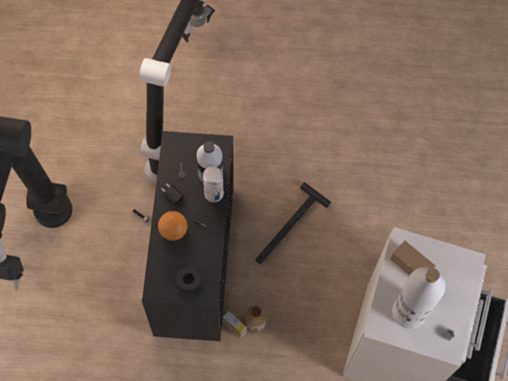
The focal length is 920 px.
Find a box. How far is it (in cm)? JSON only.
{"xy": [409, 259], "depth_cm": 235.1}
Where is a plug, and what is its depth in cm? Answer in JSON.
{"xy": [173, 194], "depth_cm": 256.0}
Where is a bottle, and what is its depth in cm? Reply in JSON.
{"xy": [418, 298], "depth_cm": 211.5}
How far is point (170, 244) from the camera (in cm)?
253.0
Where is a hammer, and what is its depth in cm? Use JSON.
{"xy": [294, 219], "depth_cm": 294.9}
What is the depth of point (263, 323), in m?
2.760
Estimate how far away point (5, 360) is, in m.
2.777
